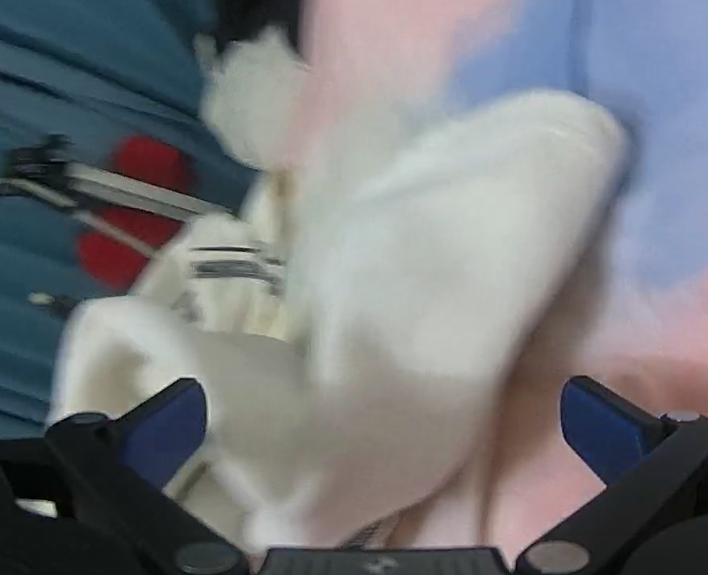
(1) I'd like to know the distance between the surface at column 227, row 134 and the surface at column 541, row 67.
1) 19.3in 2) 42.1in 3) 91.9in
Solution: 2)
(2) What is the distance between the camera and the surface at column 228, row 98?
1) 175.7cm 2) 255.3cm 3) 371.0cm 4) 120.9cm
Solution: 4)
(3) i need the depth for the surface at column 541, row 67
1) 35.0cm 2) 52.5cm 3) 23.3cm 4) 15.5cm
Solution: 3)
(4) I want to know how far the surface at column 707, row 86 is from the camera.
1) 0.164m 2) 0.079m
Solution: 1)
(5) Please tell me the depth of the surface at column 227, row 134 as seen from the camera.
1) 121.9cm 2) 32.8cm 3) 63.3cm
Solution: 1)
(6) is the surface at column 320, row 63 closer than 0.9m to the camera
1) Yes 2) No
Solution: 1)
